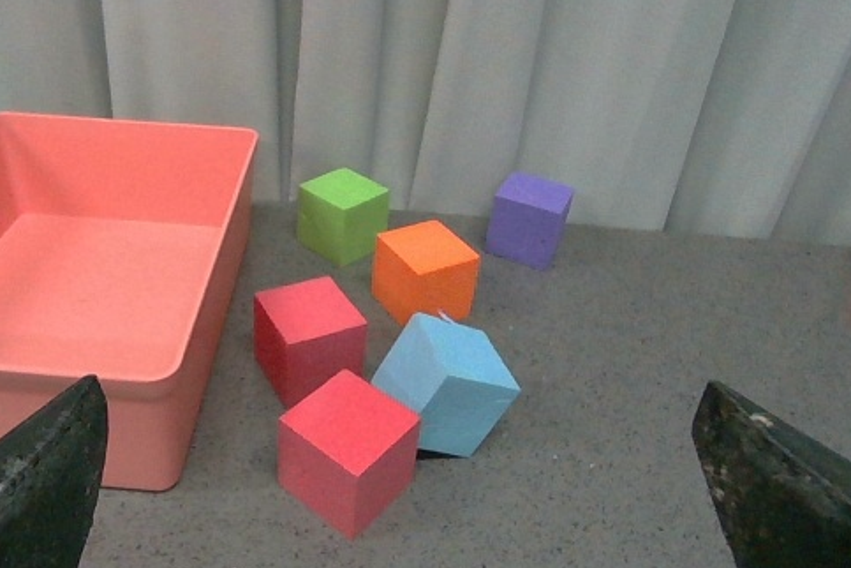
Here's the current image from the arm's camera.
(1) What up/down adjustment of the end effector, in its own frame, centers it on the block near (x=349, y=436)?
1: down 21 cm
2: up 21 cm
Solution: 1: down 21 cm
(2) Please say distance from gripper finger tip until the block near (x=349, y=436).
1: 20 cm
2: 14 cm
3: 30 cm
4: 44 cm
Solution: 3: 30 cm
